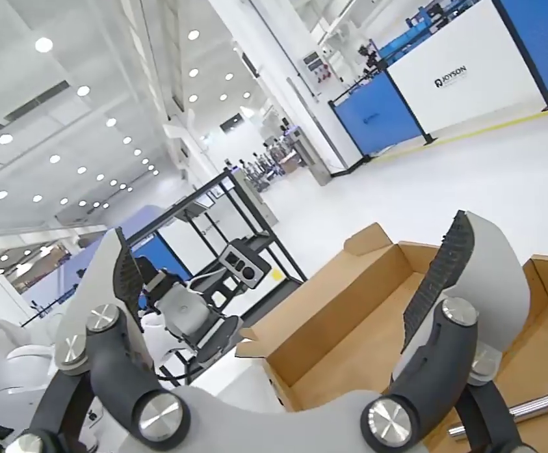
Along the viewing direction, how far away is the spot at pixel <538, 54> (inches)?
90.3 in

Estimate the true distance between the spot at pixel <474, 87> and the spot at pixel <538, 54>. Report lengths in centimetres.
58.7 cm

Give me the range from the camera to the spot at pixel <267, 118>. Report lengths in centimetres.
552.0 cm

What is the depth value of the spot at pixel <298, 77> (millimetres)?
3567 mm

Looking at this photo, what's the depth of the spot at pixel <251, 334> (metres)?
0.703 m

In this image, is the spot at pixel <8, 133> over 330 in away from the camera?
no

